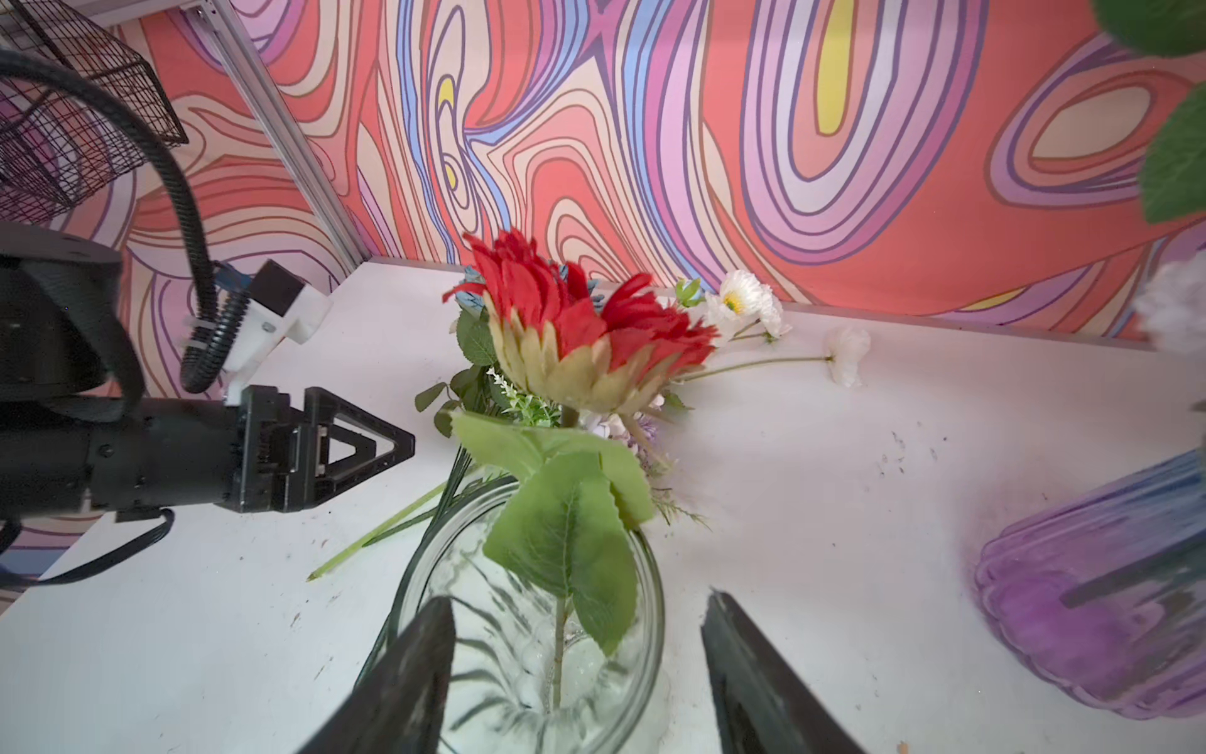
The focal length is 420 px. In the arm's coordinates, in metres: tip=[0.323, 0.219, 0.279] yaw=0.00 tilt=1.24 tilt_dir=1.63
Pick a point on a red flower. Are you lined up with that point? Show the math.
Red flower: at (592, 359)
Spot straight below the gripper: (642, 744)
Error right in the image ~ 0.009 m (as if seen from straight overhead; perspective puts the point's pixel left of the landing spot)
Error up in the image ~ 0.051 m
Image right, in the arm's axes = (cos(yaw), sin(yaw)) = (cos(0.00), sin(0.00)) = (1.000, 0.000)
Image up, in the arm's axes = (-sin(yaw), cos(yaw)) = (0.000, 1.000)
Move = error right * image right + error up * image up = 0.009 * (1.000, 0.000) + 0.051 * (0.000, 1.000) = (0.009, 0.051) m
New position = tip + move = (0.323, 0.219) + (0.009, 0.051) = (0.332, 0.270) m
Length of the move = sqrt(0.009**2 + 0.051**2) = 0.052 m
Lined up (within 0.02 m)? 0.052 >= 0.02, so no
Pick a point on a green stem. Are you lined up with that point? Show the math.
Green stem: at (781, 359)
Spot straight below the gripper: (642, 744)
Error right in the image ~ 0.190 m
Error up in the image ~ 0.308 m
Image right, in the arm's axes = (cos(yaw), sin(yaw)) = (cos(0.00), sin(0.00)) = (1.000, 0.000)
Image up, in the arm's axes = (-sin(yaw), cos(yaw)) = (0.000, 1.000)
Move = error right * image right + error up * image up = 0.190 * (1.000, 0.000) + 0.308 * (0.000, 1.000) = (0.190, 0.308) m
New position = tip + move = (0.323, 0.219) + (0.190, 0.308) = (0.513, 0.527) m
Length of the move = sqrt(0.190**2 + 0.308**2) = 0.362 m
Lined up (within 0.02 m)? 0.362 >= 0.02, so no
